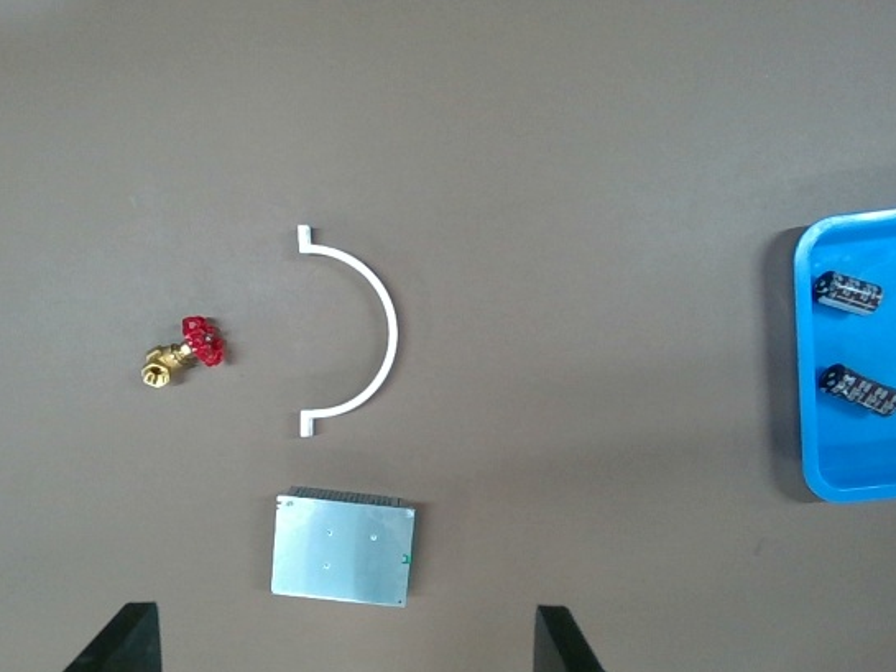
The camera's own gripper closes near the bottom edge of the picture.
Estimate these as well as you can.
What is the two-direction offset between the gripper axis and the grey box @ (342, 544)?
Left 3.2 cm / down 11.4 cm.
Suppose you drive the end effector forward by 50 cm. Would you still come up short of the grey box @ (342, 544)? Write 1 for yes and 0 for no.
0
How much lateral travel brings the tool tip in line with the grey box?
Left 3.2 cm.
